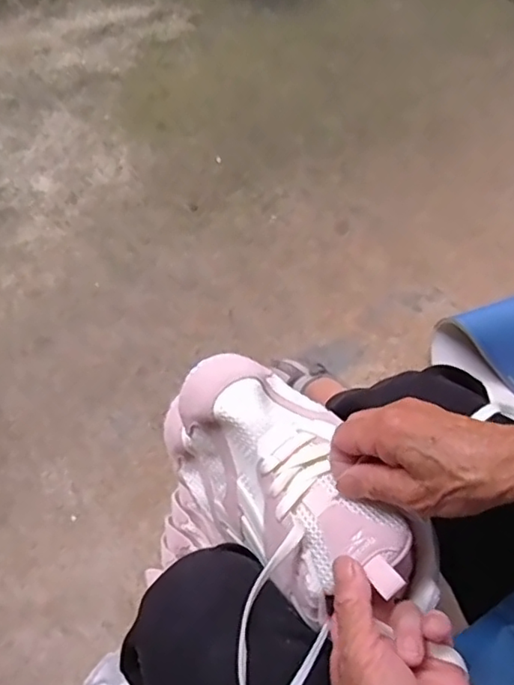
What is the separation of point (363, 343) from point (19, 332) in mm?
587

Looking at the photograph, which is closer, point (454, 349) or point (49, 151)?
point (454, 349)

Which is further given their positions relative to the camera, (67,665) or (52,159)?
(52,159)

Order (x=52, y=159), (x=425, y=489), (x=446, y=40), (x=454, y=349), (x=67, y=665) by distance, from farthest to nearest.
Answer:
(x=446, y=40) > (x=52, y=159) > (x=454, y=349) > (x=67, y=665) > (x=425, y=489)

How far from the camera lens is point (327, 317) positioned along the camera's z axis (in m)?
0.990

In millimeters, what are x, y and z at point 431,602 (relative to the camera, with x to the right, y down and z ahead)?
(114, 170, 373)

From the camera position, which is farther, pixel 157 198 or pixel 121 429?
pixel 157 198

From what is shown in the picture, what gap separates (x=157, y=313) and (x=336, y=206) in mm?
408

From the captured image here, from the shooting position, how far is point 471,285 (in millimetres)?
1023

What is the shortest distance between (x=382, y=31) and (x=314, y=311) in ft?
3.065

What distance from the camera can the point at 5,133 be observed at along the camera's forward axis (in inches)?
53.39

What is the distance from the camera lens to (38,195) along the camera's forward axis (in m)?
1.236

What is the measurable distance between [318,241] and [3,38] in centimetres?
105.0

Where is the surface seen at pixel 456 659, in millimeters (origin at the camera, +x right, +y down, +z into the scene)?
(113, 180, 320)

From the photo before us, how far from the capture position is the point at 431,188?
1.161 m

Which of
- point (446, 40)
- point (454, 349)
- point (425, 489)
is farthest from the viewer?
point (446, 40)

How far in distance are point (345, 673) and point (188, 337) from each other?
0.738 meters

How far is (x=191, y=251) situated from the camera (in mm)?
1116

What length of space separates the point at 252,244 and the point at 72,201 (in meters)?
0.390

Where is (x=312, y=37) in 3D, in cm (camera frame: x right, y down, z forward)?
(13.8, -73.6, 149.8)

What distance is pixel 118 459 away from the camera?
0.890m

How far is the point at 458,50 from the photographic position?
4.825ft

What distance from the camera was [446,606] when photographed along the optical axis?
0.447 metres
